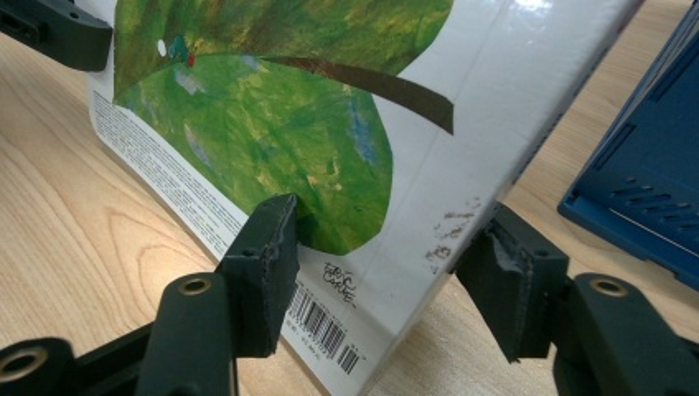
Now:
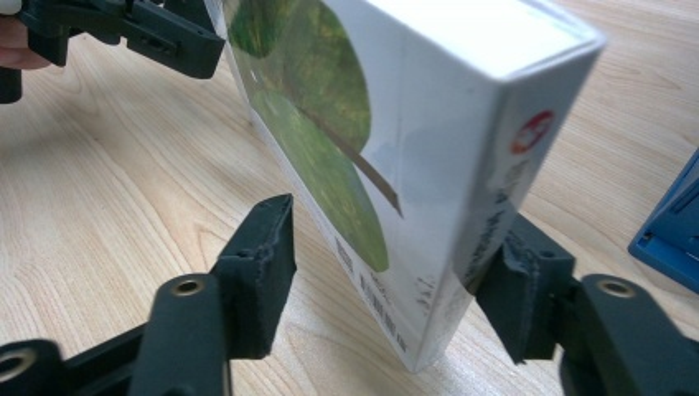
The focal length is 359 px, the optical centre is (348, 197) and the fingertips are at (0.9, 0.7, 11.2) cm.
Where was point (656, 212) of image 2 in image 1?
[582, 171]
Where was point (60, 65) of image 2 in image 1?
out of view
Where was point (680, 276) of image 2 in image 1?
[603, 231]
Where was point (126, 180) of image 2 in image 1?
[23, 163]
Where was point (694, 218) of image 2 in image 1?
[614, 173]
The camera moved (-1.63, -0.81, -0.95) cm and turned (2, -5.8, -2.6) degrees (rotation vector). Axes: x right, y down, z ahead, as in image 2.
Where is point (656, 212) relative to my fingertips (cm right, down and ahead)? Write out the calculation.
Match in image 1: (582, 171)
Lens distortion: small
Without the rotation = (582, 171) rotated by (-2, 5.8, 2.6) degrees = (638, 194)
Parallax in x = 638 − 656 = -18 px
Pixels from centre = 638 − 348 = 290 px
Depth = (focal length × move right − pixels from centre × move ahead) ÷ parallax = (359 × (-1.63) − 290 × (-0.95)) ÷ (-18) = (-585.17 − (-275.5)) ÷ (-18) = -309.67 ÷ (-18) = 17.2 cm
Right of the camera = (x − centre x) × depth ÷ focal length = (656 − 348) × 17.2 ÷ 359 = 14.8 cm
Down from the camera = (y − centre y) × depth ÷ focal length = (212 − 197) × 17.2 ÷ 359 = 0.7 cm
From the fingertips = (right, down, depth) − fingertips = (14.8, 0.7, 17.2) − (0.9, 0.7, 11.2) = (13.9, 0.0, 6.0) cm
Between the fingers? no
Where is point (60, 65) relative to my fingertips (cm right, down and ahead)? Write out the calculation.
Match in image 1: out of view, so can't triangulate
Depth ≈ 17.3 cm
Right of the camera ≈ -14.0 cm
Down from the camera ≈ -6.5 cm
From the fingertips = (right, down, depth) − fingertips = (-14.0, -6.5, 17.3) − (0.9, 0.7, 11.2) = (-14.9, -7.2, 6.1) cm
Between the fingers? no
